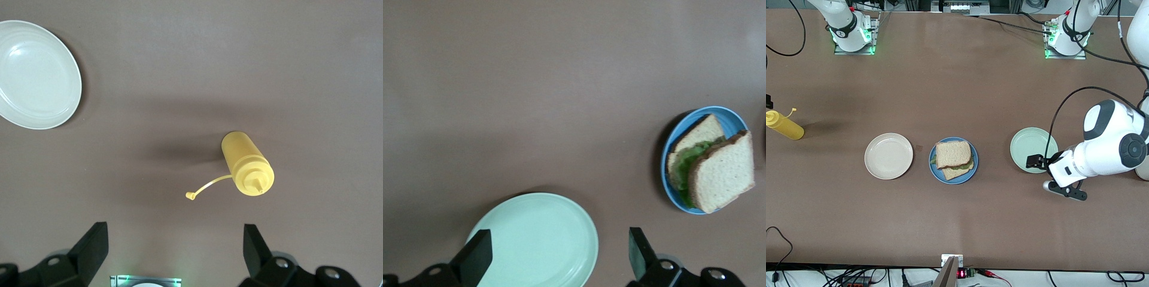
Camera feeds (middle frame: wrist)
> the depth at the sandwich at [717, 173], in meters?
0.393 m.
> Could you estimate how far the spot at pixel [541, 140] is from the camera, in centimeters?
35.1 cm.
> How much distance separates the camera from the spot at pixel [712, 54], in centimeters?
41.3 cm.
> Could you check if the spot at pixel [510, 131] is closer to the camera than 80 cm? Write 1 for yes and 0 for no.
1
